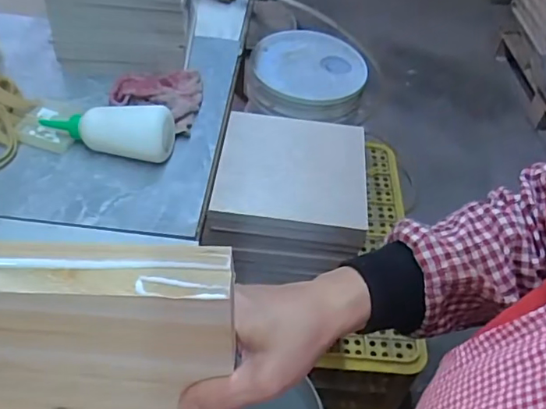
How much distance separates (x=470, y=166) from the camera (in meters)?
1.872

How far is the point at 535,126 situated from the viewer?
187.2cm

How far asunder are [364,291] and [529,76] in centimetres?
184.8

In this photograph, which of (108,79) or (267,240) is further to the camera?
(108,79)

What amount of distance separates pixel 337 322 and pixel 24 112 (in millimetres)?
501

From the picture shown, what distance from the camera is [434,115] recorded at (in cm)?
193.5

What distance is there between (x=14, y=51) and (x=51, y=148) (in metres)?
0.231

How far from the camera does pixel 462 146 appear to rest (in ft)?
6.170

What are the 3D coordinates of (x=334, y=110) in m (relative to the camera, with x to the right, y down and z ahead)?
(0.151, -0.232, 1.291)

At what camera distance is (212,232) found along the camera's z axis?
64.8cm

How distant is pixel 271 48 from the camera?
4.530ft

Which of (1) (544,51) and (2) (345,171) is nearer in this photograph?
(2) (345,171)

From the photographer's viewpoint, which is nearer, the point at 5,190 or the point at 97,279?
the point at 97,279

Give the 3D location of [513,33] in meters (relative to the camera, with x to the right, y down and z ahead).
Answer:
(0.965, -0.687, 2.099)

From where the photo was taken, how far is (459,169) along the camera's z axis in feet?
6.127

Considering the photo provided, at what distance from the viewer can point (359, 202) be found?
0.639 m

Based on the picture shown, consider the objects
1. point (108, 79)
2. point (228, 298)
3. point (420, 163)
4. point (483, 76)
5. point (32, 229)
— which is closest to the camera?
point (228, 298)

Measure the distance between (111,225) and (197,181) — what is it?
4.38 inches

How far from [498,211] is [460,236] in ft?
0.125

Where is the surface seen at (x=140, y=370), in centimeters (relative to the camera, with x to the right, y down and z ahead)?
(-8.1, 10.1, 31.9)

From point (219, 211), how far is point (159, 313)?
35.1 centimetres

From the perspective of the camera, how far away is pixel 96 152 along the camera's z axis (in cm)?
62.4

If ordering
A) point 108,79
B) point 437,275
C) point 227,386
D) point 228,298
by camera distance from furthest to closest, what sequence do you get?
point 108,79
point 437,275
point 227,386
point 228,298
